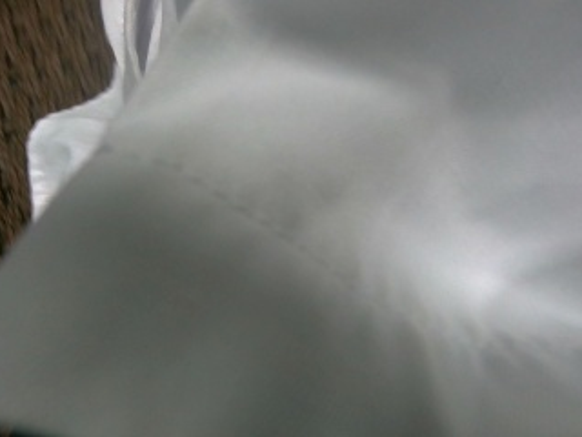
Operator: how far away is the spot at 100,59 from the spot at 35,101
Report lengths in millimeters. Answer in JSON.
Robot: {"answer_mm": 34}
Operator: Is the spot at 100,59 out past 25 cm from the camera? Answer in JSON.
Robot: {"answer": false}
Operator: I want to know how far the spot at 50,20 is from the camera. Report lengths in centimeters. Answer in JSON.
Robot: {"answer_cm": 18.8}
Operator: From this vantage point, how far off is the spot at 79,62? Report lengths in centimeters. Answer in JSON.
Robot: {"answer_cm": 18.2}
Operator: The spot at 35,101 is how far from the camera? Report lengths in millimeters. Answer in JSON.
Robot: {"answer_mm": 180}
